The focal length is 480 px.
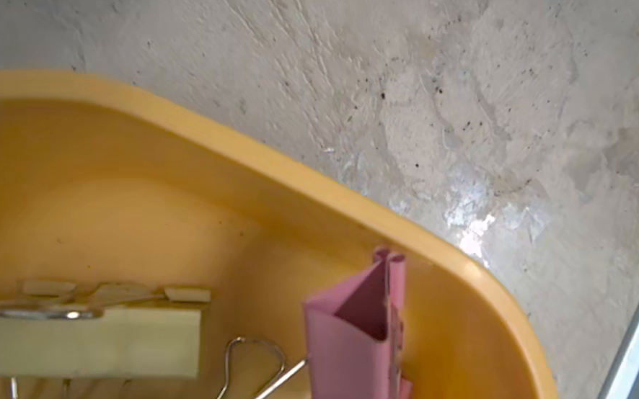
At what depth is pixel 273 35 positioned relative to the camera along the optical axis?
0.560 feet

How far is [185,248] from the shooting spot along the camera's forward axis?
157 millimetres

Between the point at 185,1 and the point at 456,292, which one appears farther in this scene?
the point at 185,1

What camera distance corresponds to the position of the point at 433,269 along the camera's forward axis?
0.363ft

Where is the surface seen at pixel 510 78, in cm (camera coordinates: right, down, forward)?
(7.5, -4.5, 18.1)

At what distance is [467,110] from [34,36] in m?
0.141

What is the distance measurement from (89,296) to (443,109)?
4.96 inches

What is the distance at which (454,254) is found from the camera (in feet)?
0.353

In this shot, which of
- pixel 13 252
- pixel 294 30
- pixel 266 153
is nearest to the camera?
pixel 266 153

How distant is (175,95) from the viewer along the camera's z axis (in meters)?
0.165

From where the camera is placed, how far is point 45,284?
152mm

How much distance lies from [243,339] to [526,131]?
0.125 metres

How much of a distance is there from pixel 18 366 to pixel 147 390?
1.29 inches

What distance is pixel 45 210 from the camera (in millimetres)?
151

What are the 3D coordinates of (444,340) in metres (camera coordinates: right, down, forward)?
(0.038, 0.039, 0.139)

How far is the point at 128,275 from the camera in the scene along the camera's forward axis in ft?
0.509

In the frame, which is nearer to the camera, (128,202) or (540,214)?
(128,202)

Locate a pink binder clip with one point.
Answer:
(353, 361)
